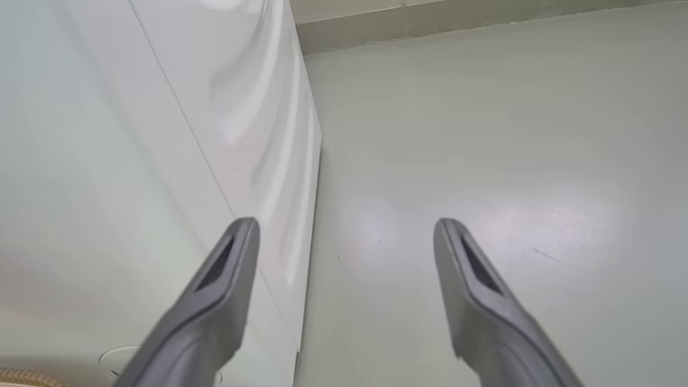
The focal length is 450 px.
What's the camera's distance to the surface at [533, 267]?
51.8 centimetres
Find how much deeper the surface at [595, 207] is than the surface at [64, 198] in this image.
31.3 centimetres
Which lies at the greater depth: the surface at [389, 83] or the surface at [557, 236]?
The surface at [389, 83]
